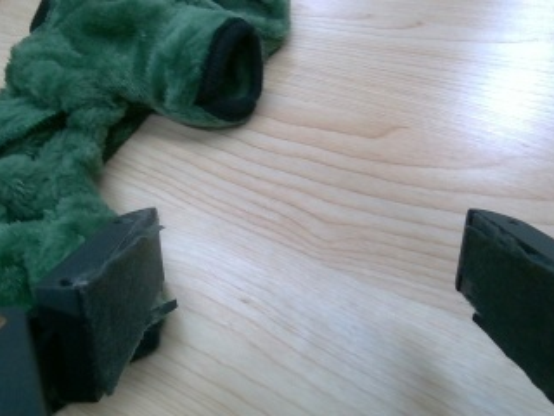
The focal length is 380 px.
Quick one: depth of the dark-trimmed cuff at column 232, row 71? 191 millimeters
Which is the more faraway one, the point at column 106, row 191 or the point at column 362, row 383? the point at column 106, row 191
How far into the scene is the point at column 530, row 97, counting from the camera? 187 millimeters
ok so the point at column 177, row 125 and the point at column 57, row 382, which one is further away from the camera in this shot the point at column 177, row 125
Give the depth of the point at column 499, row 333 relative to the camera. 80 millimeters
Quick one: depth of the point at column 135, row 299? 82 millimeters
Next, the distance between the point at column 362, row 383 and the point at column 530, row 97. 164 millimeters
